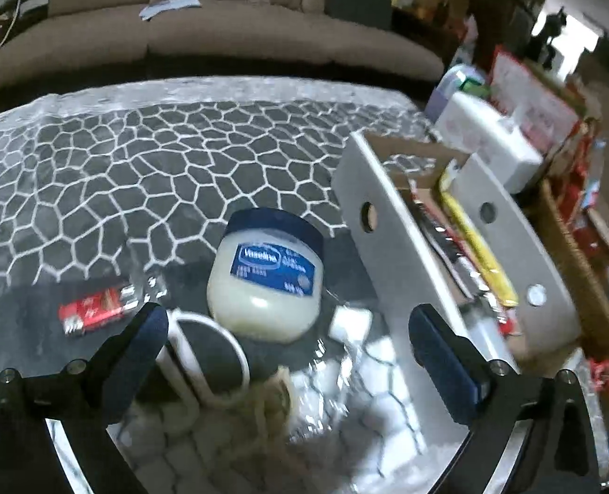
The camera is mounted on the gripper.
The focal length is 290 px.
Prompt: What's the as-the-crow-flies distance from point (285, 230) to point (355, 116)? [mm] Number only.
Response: 295

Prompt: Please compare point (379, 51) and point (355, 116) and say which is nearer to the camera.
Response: point (355, 116)

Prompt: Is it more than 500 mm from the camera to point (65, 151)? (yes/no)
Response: No

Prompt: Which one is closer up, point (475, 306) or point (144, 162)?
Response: point (475, 306)

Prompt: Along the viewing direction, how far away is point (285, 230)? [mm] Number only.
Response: 183

